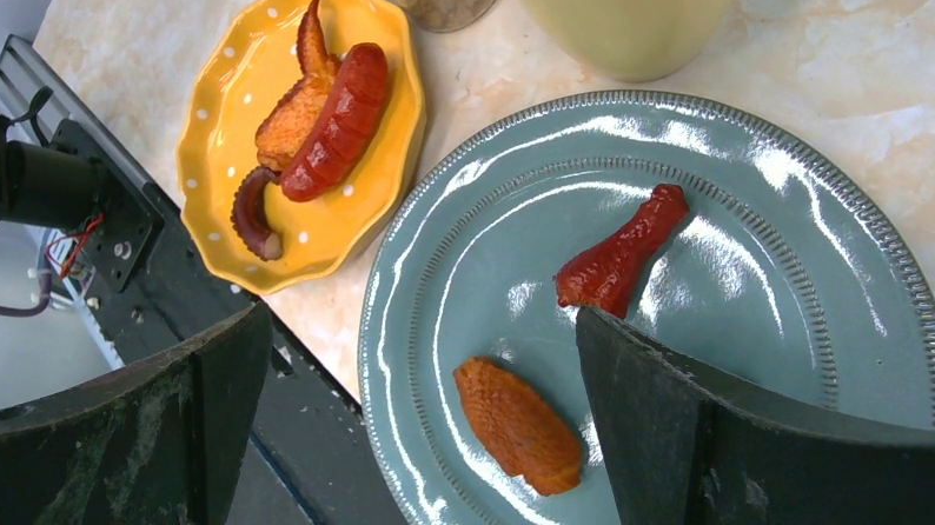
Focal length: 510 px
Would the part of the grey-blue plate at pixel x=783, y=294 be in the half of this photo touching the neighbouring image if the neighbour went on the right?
yes
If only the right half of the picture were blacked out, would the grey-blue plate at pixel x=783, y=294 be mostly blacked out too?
yes
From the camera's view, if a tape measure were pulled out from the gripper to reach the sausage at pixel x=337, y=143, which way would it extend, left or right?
left
